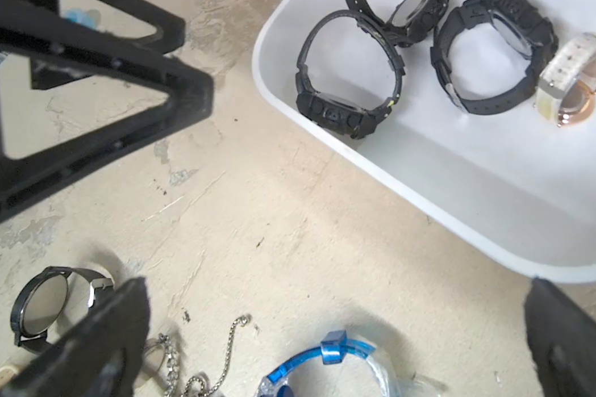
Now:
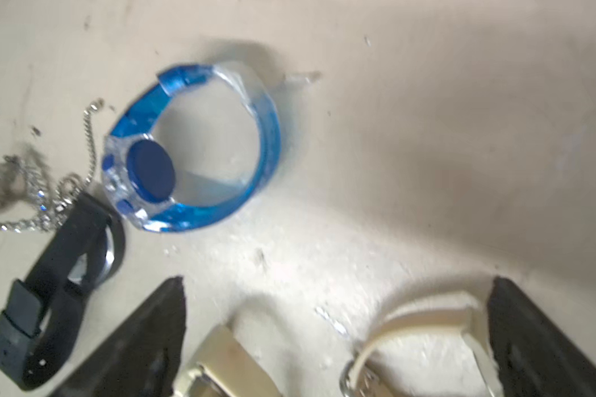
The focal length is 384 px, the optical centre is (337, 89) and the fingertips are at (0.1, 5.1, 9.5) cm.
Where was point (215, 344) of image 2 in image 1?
out of view
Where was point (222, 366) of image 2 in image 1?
out of view
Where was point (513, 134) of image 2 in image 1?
out of view
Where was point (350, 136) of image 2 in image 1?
out of view
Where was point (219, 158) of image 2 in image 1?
out of view
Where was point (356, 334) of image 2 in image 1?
out of view
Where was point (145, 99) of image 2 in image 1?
[302, 354]
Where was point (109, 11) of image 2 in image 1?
[280, 241]
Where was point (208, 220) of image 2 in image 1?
out of view
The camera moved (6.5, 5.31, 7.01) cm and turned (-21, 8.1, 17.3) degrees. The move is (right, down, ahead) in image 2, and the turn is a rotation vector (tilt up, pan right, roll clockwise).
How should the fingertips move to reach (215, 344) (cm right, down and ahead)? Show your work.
In image 1: out of view, so can't triangulate
Depth ≈ 15.9 cm
Right of the camera ≈ -5.1 cm
Down from the camera ≈ 9.9 cm
Offset = (right, down, depth) − fingertips = (-5.1, 9.9, 15.9) − (0.1, 5.1, 9.5) = (-5.2, 4.8, 6.4) cm
Is that point where the fingertips would close? no
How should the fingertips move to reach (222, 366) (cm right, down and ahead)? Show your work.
In image 1: out of view, so can't triangulate
Depth ≈ 15.4 cm
Right of the camera ≈ -4.6 cm
Down from the camera ≈ 10.4 cm
Offset = (right, down, depth) − fingertips = (-4.6, 10.4, 15.4) − (0.1, 5.1, 9.5) = (-4.7, 5.3, 5.9) cm
Is that point where the fingertips would close? no
